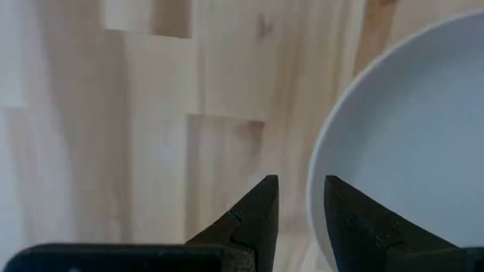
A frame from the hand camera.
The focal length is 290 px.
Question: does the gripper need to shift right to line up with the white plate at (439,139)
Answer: yes

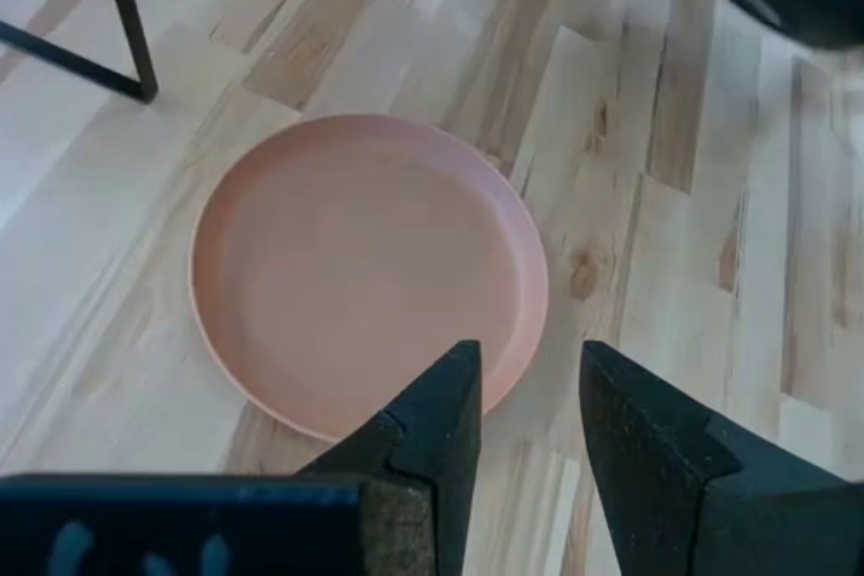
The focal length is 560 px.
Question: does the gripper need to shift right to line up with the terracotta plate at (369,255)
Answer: no

